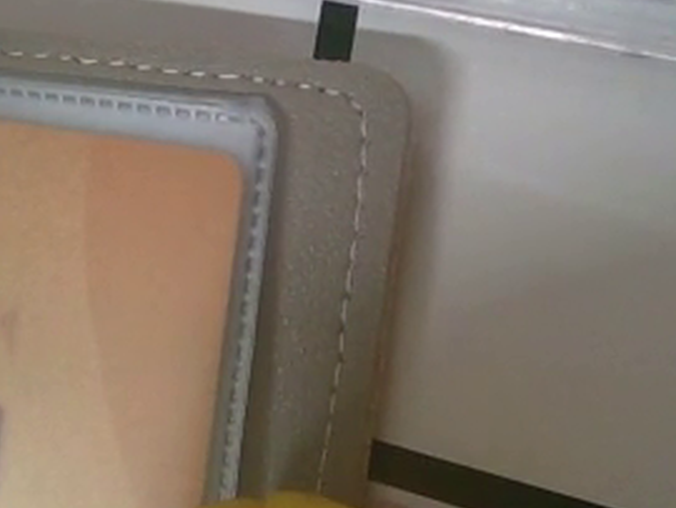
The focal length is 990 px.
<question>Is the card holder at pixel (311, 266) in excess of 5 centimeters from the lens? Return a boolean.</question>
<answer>True</answer>
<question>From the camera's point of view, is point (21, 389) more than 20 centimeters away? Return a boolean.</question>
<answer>False</answer>
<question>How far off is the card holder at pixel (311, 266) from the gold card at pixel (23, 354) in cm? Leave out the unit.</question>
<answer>3.2</answer>
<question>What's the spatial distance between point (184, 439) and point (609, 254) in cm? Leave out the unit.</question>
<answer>4.3</answer>
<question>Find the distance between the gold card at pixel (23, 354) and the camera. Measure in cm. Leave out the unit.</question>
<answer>10.0</answer>
